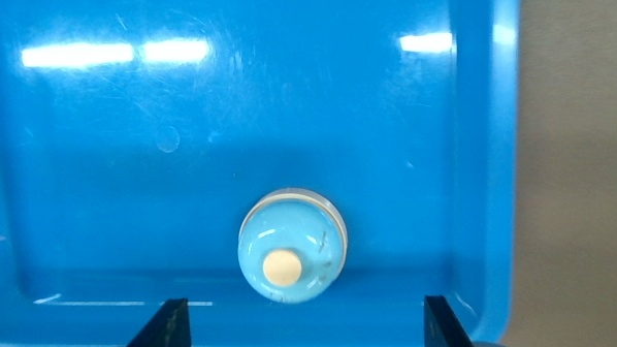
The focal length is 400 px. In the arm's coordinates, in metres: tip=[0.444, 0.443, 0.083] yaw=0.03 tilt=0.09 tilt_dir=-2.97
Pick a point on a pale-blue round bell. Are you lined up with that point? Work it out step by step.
Pale-blue round bell: at (292, 245)
Where the gripper would land: (319, 258)
Gap right in the image ≈ -0.015 m
Gap up in the image ≈ 0.008 m
Image right, in the arm's axes = (cos(yaw), sin(yaw)) = (cos(0.03), sin(0.03)) = (1.000, 0.030)
Image up, in the arm's axes = (-sin(yaw), cos(yaw)) = (-0.030, 1.000)
Move = gap right × image right + gap up × image up = -0.015 × (1.000, 0.030) + 0.008 × (-0.030, 1.000) = (-0.015, 0.008) m
New position = tip + move = (0.444, 0.443) + (-0.015, 0.008) = (0.429, 0.451) m
Length of the move = √((-0.015)² + 0.008²) = 0.017 m
Lined up (within 0.02 m)? 0.017 < 0.02, so yes
